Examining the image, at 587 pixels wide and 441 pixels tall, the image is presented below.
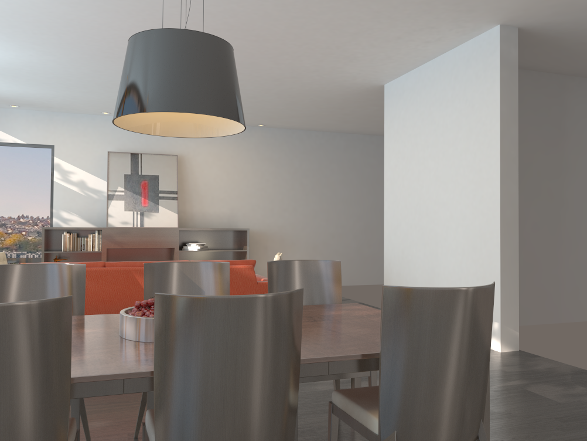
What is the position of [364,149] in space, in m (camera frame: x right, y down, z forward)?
(1.49, -1.48, 10.90)

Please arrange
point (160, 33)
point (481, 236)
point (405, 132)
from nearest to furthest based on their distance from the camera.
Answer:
point (160, 33)
point (481, 236)
point (405, 132)

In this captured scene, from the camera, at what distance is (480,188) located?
17.2 feet

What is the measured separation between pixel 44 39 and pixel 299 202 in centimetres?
585

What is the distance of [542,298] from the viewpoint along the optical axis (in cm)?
645

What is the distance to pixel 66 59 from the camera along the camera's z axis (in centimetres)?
614

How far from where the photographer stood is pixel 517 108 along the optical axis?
5065 mm

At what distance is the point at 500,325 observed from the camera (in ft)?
16.3

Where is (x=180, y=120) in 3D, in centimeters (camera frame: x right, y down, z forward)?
(-55, -49, 252)

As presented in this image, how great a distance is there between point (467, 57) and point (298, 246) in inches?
223

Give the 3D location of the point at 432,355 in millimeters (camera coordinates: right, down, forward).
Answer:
(471, 455, 1761)

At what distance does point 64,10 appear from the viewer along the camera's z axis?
4.75m

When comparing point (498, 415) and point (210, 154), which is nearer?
point (498, 415)

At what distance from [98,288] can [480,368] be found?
12.0 ft

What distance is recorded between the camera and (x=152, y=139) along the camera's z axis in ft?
31.1

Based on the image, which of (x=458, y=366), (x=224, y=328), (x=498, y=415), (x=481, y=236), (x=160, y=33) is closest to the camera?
(x=224, y=328)

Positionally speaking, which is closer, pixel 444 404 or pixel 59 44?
pixel 444 404

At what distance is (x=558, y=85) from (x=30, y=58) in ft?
21.3

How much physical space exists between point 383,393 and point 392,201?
5.25 metres

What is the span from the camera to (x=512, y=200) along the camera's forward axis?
5.03m

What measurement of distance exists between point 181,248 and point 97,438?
6.71m

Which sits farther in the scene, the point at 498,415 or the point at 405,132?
the point at 405,132

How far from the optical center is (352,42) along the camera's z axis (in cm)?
552
